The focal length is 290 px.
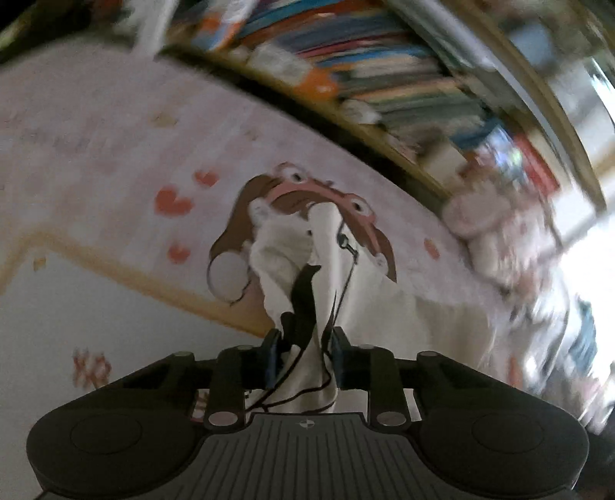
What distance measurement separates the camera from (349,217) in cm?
26.4

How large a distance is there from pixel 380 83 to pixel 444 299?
0.334 metres

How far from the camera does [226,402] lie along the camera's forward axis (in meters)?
0.065

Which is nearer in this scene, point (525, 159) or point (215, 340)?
point (215, 340)

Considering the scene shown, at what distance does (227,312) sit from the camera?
0.160 metres

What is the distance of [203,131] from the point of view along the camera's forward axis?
18.8cm

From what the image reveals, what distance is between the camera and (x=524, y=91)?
0.272 meters

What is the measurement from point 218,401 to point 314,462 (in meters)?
0.031

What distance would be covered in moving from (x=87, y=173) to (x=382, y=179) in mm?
314

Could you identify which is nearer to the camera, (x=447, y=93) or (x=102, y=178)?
(x=102, y=178)

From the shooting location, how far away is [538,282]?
434 millimetres

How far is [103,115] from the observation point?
13.7cm

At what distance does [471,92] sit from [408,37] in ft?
0.465

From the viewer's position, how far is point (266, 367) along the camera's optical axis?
0.324ft

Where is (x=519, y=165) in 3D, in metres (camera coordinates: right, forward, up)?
(0.405, 0.418, 0.193)

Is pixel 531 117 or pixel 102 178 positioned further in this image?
pixel 531 117

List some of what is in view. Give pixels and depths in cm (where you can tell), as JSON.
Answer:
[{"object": "folded white garment", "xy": [404, 319]}, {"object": "pink cartoon mat", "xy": [96, 161], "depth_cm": 12.9}]

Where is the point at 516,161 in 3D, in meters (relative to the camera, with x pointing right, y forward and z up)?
(0.399, 0.416, 0.200)
